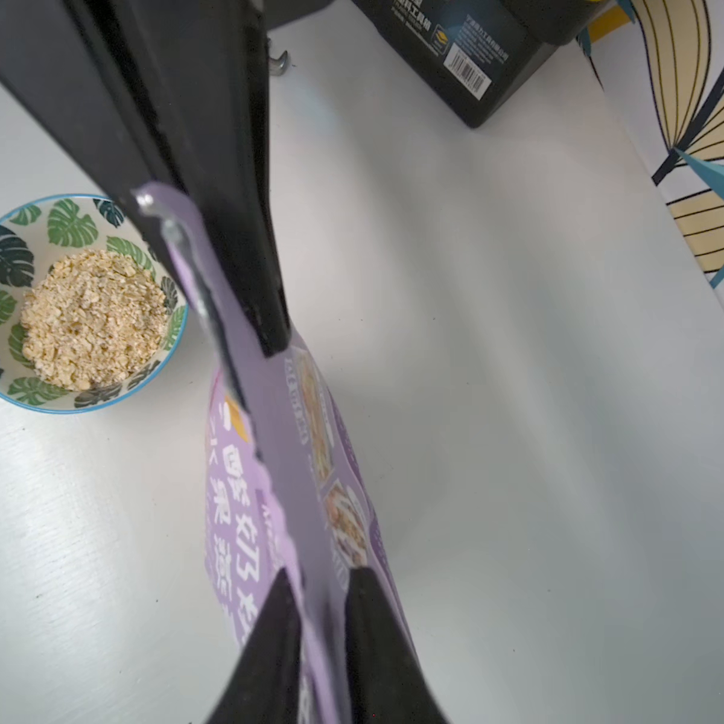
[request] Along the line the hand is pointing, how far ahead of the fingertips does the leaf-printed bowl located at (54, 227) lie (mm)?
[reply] Approx. 191 mm.
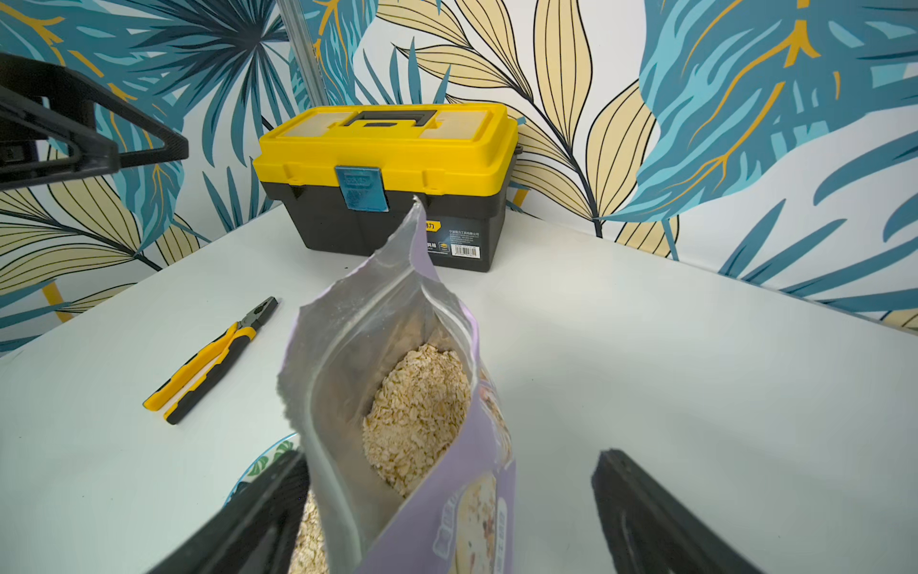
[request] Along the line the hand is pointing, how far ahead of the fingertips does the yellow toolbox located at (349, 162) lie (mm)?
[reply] Approx. 371 mm.
